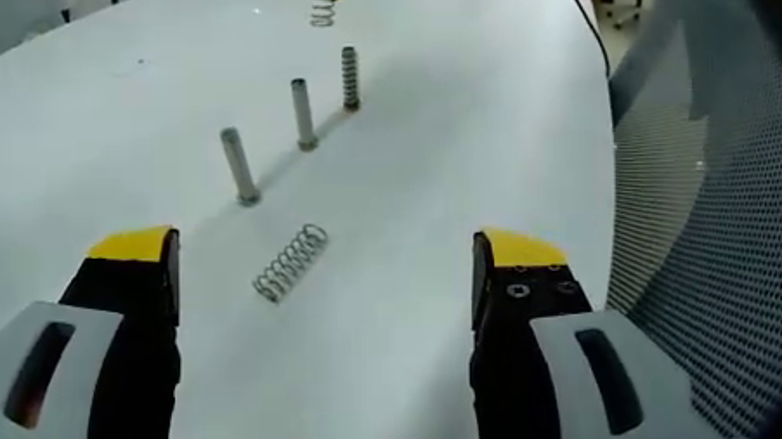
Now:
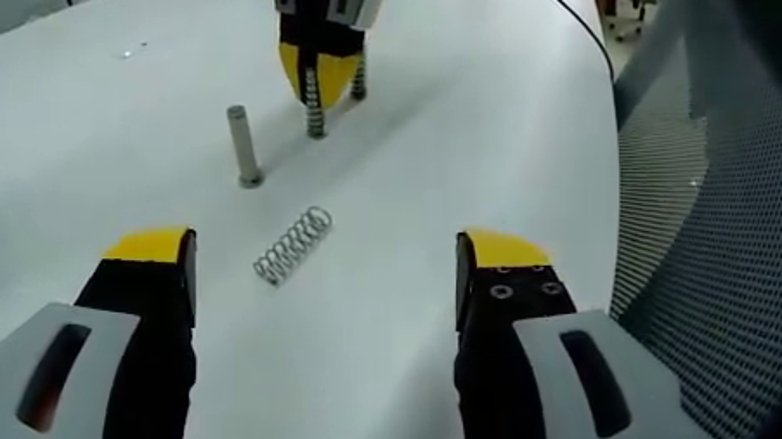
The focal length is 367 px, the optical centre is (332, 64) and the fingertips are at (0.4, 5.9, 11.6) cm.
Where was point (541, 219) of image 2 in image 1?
[537, 226]
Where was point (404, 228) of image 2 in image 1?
[401, 239]
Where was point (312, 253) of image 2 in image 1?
[310, 269]
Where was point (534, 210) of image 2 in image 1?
[530, 213]
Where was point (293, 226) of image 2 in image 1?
[290, 244]
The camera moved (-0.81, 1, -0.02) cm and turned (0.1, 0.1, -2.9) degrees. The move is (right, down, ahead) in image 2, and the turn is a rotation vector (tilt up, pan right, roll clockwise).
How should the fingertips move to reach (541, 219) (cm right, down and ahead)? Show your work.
Match in image 1: (537, 226)
Lens distortion: too large to triangulate
Estimated depth ≈ 18.5 cm
Right of the camera ≈ 12.9 cm
Down from the camera ≈ 9.5 cm
From the fingertips = (right, down, depth) − fingertips = (12.9, 9.5, 18.5) − (0.4, 5.9, 11.6) = (12.5, 3.6, 6.9) cm
Would closing now pinch that exact spot? no
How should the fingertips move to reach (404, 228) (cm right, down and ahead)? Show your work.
Match in image 1: (401, 239)
Lens distortion: too large to triangulate
Estimated depth ≈ 19.6 cm
Right of the camera ≈ 4.2 cm
Down from the camera ≈ 9.5 cm
From the fingertips = (right, down, depth) − fingertips = (4.2, 9.5, 19.6) − (0.4, 5.9, 11.6) = (3.8, 3.6, 8.0) cm
Would closing now pinch that exact spot? no
